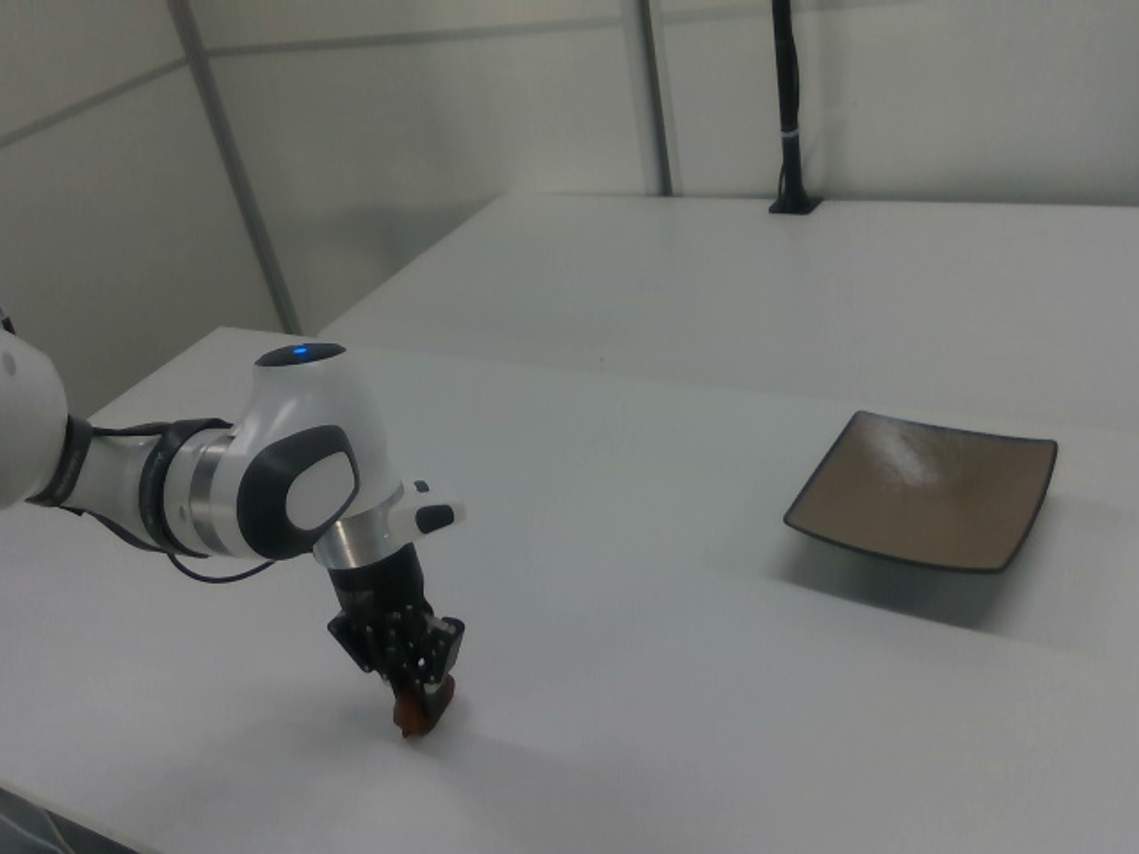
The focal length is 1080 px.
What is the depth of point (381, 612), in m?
0.899
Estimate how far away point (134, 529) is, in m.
0.804
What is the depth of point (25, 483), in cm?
60.0
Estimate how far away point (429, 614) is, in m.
0.928
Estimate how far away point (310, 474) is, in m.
0.777
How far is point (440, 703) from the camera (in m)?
0.967
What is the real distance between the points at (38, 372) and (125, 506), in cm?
21.6
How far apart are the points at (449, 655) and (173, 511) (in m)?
0.270
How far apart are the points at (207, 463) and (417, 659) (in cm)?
27.7
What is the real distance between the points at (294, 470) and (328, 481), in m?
0.034
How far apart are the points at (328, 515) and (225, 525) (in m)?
0.074
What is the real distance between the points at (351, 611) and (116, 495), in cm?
21.5
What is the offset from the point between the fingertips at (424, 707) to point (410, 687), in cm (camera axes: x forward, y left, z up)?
0.4, 1.4, 1.7
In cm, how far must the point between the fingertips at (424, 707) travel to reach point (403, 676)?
3.5
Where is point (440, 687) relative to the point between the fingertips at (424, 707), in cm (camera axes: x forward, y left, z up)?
-2.2, -1.7, 2.3
